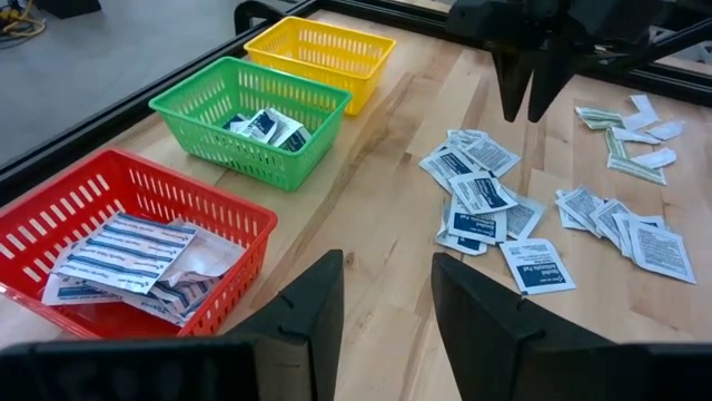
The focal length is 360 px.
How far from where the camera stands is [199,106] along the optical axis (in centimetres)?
36.3

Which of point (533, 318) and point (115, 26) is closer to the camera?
point (533, 318)

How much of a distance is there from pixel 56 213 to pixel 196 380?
282 millimetres

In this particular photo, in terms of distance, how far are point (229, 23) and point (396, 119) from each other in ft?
9.09

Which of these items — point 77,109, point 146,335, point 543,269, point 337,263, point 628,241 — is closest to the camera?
point 337,263

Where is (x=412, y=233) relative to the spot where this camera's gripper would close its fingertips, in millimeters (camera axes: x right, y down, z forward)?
(36, 6, 202)

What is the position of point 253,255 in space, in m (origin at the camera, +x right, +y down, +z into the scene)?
(-0.069, 0.034, 0.235)

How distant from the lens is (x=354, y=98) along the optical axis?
15.74 inches

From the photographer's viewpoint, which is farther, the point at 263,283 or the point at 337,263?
the point at 263,283

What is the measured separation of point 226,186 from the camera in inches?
13.02

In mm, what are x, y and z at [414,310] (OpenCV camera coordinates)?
(40, 77, 262)

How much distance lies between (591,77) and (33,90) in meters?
2.54

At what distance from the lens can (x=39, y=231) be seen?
23.7 cm

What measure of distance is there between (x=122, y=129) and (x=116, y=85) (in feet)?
6.81

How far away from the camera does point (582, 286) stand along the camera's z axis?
288mm

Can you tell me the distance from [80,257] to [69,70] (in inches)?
99.24

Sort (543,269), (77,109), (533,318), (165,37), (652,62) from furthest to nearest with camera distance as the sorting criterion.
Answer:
1. (165,37)
2. (77,109)
3. (652,62)
4. (543,269)
5. (533,318)

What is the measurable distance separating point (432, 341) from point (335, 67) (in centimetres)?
37.7

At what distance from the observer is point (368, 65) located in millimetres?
471

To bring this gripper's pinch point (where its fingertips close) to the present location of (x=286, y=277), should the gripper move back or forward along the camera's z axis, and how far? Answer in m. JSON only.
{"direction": "forward", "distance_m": 0.161}

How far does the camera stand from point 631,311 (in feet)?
0.90

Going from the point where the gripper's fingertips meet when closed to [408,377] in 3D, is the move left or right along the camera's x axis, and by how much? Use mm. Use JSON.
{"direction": "right", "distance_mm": 22}

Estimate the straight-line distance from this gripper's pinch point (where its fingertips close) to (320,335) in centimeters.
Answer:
4.5

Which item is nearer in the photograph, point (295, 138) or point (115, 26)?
point (295, 138)

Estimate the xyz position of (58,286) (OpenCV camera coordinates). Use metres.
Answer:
(-0.181, 0.050, 0.214)

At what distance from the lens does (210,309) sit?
203 millimetres

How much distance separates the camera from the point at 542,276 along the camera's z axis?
29.0cm
